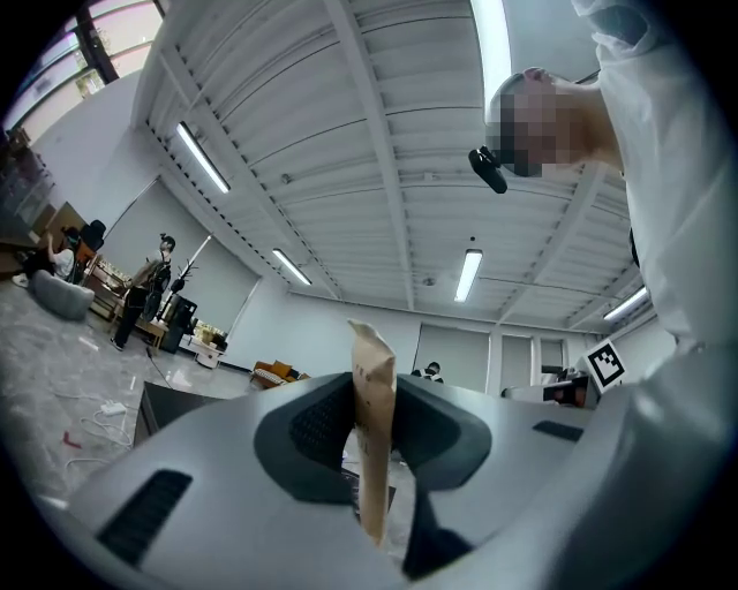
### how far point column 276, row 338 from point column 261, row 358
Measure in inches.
29

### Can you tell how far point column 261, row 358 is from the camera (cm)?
426

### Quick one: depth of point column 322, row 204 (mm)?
2196

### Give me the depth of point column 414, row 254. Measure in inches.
101

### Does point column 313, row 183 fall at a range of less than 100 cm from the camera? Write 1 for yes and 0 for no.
0

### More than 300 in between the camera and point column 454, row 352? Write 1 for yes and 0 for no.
0

